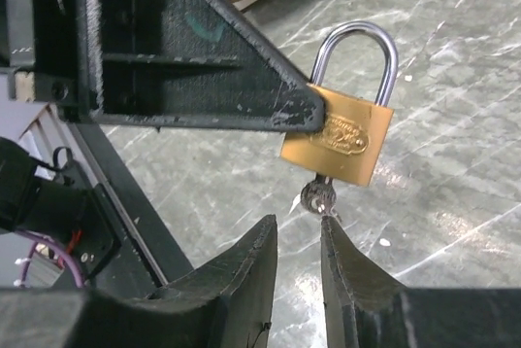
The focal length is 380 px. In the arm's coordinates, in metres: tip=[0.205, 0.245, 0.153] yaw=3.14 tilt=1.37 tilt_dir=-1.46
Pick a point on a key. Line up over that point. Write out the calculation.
Key: pixel (316, 199)
Going straight down, the gripper lands at: (408, 287)
Offset right in the image ≈ 0.011 m, ignoring height (the point only appears left of the landing spot because of the viewpoint)
Offset up in the image ≈ 0.007 m
Image right, in the arm's axes = (cos(yaw), sin(yaw)) = (cos(3.14), sin(3.14)) = (-1.000, 0.002)
Image up, in the arm's axes = (-sin(yaw), cos(yaw)) = (-0.002, -1.000)
Move = offset right × image right + offset up × image up = 0.011 × (-1.000, 0.002) + 0.007 × (-0.002, -1.000) = (-0.011, -0.007) m
New position = tip + move = (0.205, 0.245) + (-0.011, -0.007) = (0.194, 0.238) m
Distance to move = √((-0.011)² + (-0.007)²) = 0.013 m
Lined up to begin with (within 0.02 m)? 0.013 < 0.02, so yes
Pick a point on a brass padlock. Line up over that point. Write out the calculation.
Brass padlock: pixel (339, 134)
Going straight down, the gripper lands at: (408, 287)
Offset right in the image ≈ 0.026 m, ignoring height (the point only appears left of the landing spot because of the viewpoint)
Offset up in the image ≈ 0.025 m
Image right, in the arm's axes = (cos(yaw), sin(yaw)) = (cos(3.14), sin(3.14)) = (-1.000, 0.002)
Image up, in the arm's axes = (-sin(yaw), cos(yaw)) = (-0.002, -1.000)
Move = offset right × image right + offset up × image up = 0.026 × (-1.000, 0.002) + 0.025 × (-0.002, -1.000) = (-0.026, -0.025) m
New position = tip + move = (0.205, 0.245) + (-0.026, -0.025) = (0.179, 0.220) m
Distance to move = √((-0.026)² + (-0.025)²) = 0.036 m
Lined up to begin with (within 0.02 m)? 0.036 ≥ 0.02, so no
